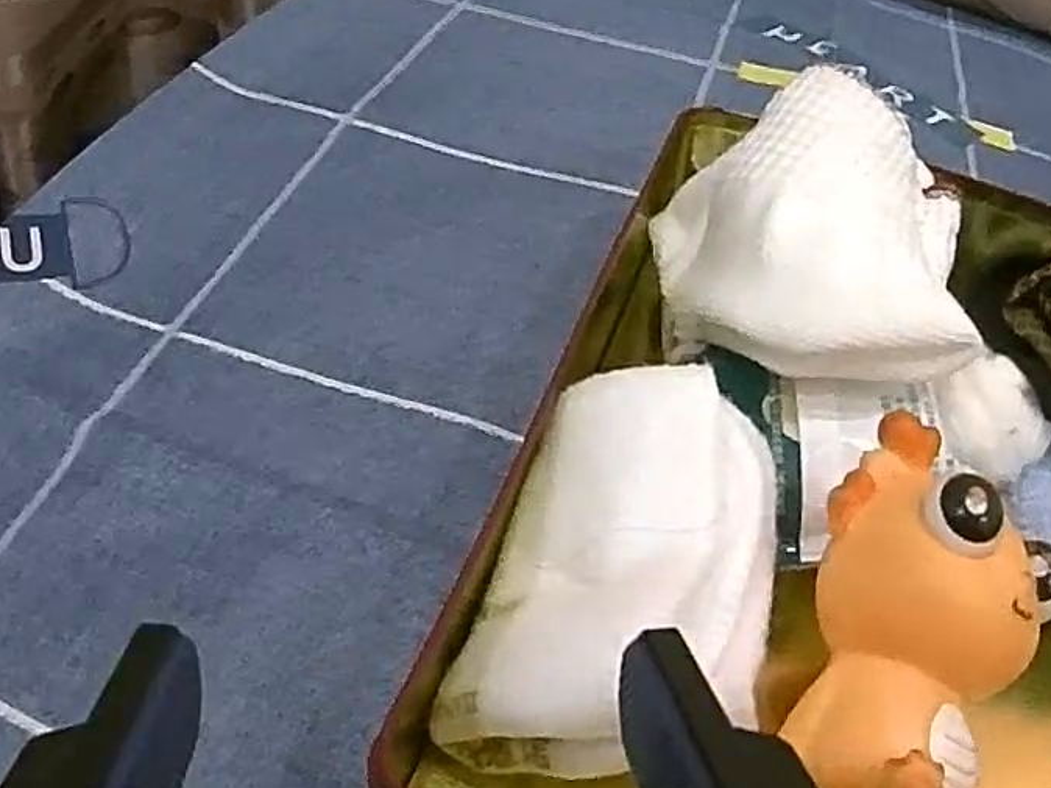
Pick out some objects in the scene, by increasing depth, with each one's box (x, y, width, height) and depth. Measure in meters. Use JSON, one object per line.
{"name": "white towel", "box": [430, 365, 345, 412], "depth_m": 0.175}
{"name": "white towel", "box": [650, 66, 334, 318], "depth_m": 0.200}

